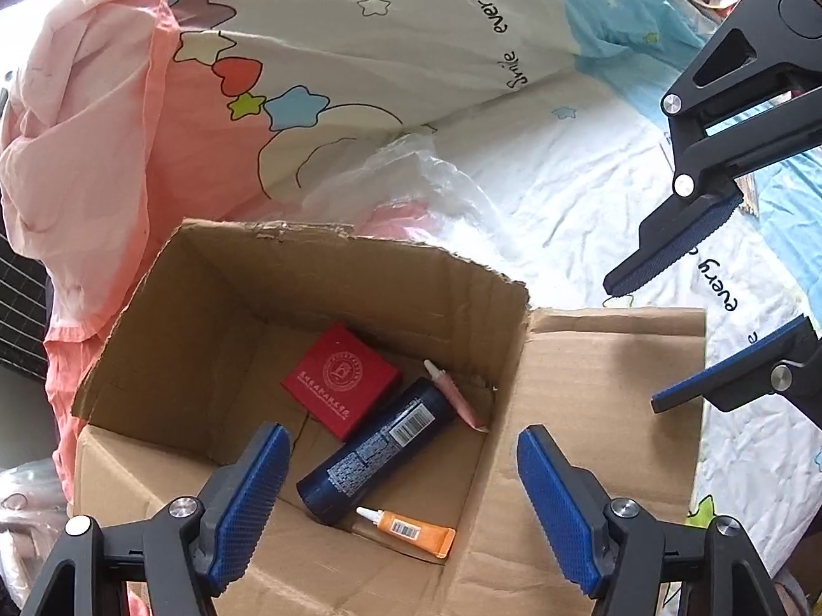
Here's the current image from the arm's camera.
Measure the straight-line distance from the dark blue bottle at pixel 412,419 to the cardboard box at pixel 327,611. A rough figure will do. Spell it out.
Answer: Sixteen centimetres
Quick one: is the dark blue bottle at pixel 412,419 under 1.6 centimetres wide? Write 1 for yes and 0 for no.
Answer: 0
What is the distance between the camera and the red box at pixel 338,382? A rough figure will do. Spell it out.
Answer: Twenty-nine centimetres
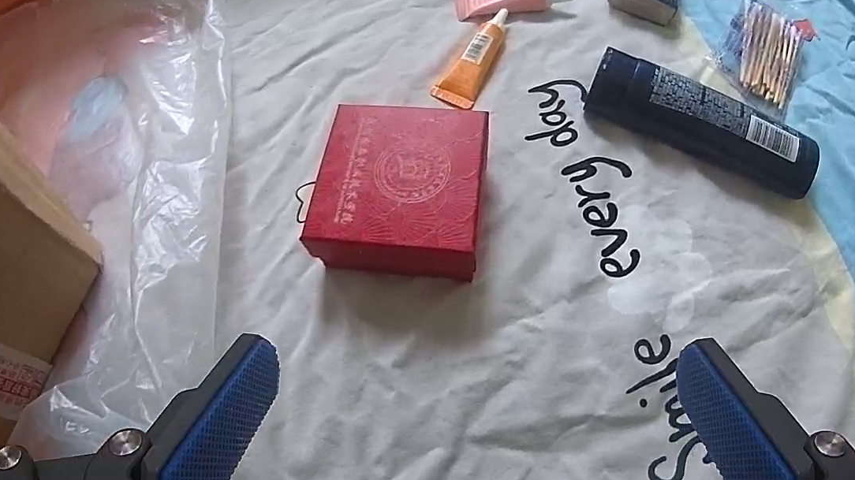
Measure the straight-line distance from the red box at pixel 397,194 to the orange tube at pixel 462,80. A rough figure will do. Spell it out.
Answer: Nine centimetres
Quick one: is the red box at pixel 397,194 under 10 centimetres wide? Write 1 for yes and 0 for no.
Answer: 1
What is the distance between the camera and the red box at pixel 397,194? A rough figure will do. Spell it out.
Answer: Nineteen centimetres
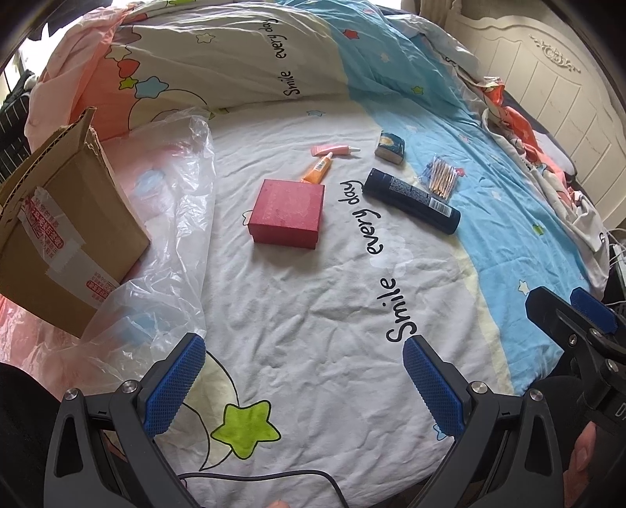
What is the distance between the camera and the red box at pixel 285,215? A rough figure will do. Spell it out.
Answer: Twenty-three centimetres
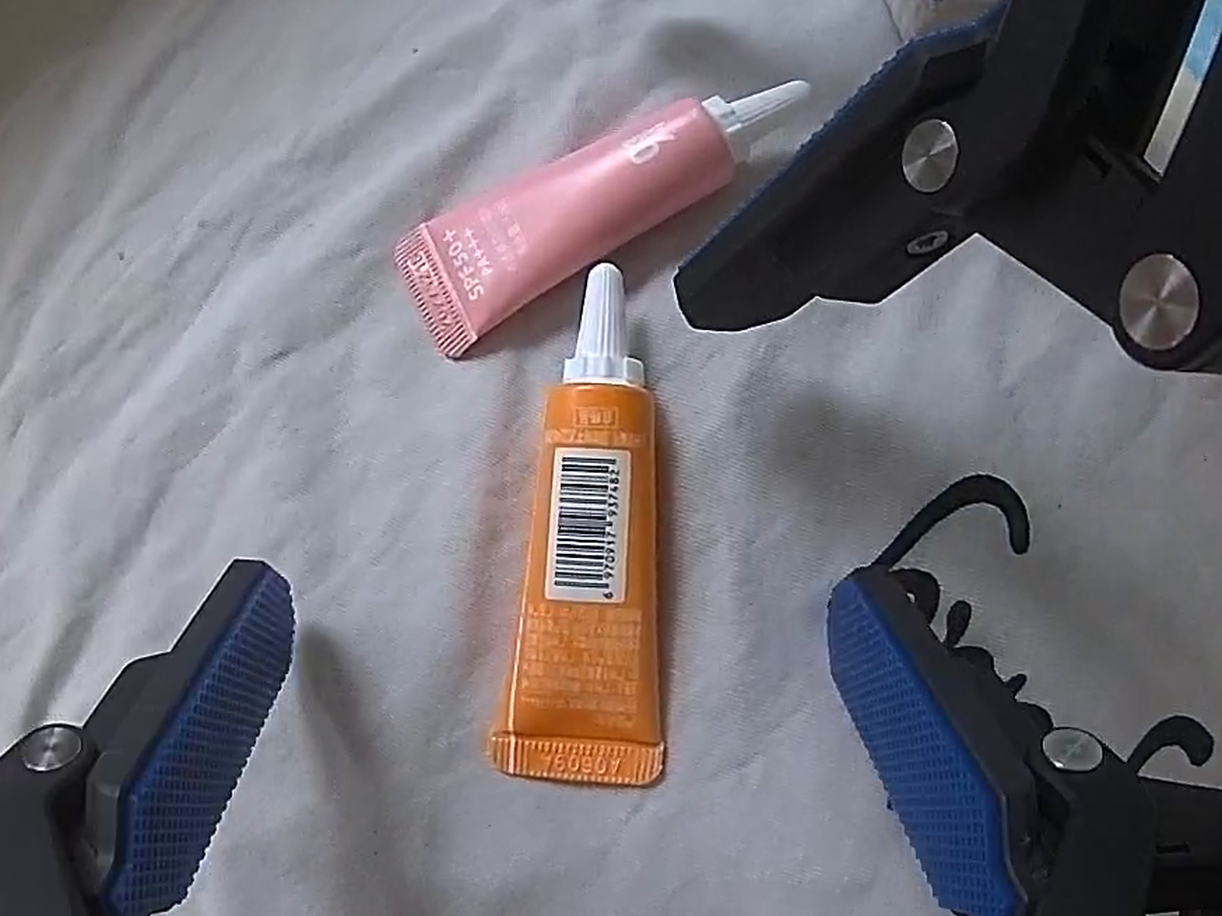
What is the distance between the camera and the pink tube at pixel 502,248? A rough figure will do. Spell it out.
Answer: Fourteen centimetres
